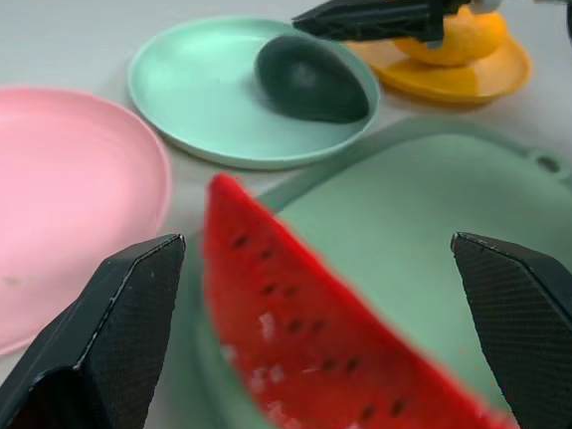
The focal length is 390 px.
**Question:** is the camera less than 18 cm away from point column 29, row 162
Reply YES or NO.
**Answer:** NO.

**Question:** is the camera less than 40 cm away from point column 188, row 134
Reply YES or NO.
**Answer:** YES.

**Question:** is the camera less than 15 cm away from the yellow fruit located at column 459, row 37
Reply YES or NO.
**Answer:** NO.

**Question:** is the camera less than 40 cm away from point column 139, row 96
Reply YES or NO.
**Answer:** YES.

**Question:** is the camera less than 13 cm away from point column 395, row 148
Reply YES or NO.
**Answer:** NO.

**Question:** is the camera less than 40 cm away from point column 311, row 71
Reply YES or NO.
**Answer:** YES.

